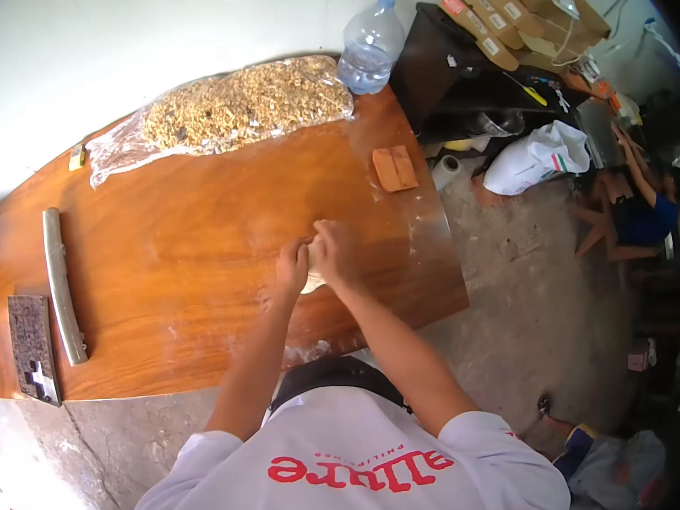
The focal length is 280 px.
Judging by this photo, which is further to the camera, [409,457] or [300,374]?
[300,374]

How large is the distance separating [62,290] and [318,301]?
78.5cm

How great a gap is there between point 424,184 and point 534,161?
3.192 feet

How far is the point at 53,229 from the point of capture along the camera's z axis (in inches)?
21.07

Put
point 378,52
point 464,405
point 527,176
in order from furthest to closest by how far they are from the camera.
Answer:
point 527,176, point 378,52, point 464,405

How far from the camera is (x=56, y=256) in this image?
527mm

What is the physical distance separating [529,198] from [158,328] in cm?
232.6

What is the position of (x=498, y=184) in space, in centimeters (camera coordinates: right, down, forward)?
(105.7, -46.1, 160.8)

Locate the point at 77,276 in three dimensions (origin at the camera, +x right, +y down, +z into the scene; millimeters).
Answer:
(-783, 62, 572)

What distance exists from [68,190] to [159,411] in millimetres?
1364

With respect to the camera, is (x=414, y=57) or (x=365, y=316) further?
(x=414, y=57)

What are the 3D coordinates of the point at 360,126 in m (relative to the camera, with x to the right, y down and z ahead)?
(0.068, -0.374, 0.767)

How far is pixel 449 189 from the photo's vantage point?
1658 mm

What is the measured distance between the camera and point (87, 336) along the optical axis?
572 millimetres

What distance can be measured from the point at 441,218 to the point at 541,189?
1.683 meters

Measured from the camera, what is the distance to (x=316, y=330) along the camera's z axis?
709mm

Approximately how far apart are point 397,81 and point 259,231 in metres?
0.780

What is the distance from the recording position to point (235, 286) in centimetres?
68.3

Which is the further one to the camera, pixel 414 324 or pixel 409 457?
pixel 414 324

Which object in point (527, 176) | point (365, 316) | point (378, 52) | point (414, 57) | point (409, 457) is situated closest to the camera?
point (409, 457)

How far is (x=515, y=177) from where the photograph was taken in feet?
4.712

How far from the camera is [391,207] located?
2.518ft

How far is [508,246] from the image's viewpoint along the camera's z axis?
1.675m
